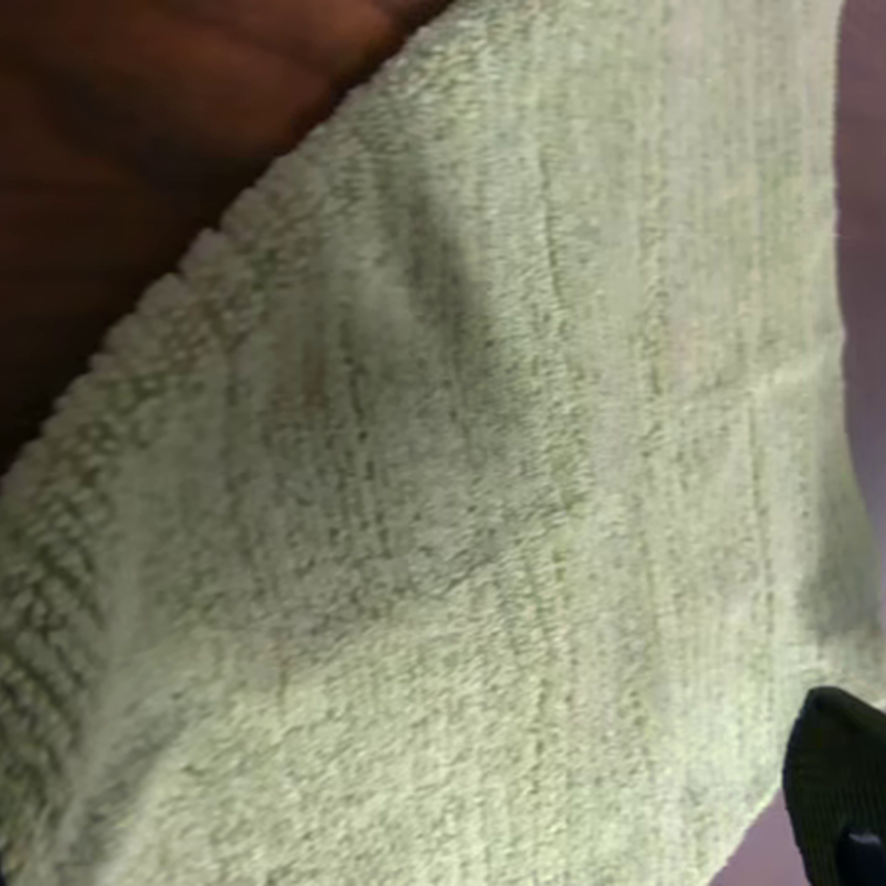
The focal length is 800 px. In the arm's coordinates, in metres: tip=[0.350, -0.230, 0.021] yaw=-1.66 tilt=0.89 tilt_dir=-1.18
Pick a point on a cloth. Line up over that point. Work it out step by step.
Cloth: at (404, 599)
Going straight down, the gripper lands at: (250, 661)
Error right in the picture ≈ 0.031 m
Error up in the picture ≈ 0.003 m
Picture right, in the arm's axes = (cos(yaw), sin(yaw)) = (cos(-1.66), sin(-1.66)) = (-0.089, -0.996)
Picture up, in the arm's axes = (-sin(yaw), cos(yaw)) = (0.996, -0.089)
Move = error right × picture right + error up × picture up = 0.031 × (-0.089, -0.996) + 0.003 × (0.996, -0.089) = (0.000, -0.031) m
Goal = tip + move = (0.350, -0.230) + (0.000, -0.031) = (0.350, -0.261) m
Length of the move = √(0.000² + (-0.031)²) = 0.031 m
Lined up to begin with (within 0.02 m)? 0.031 ≥ 0.02, so no
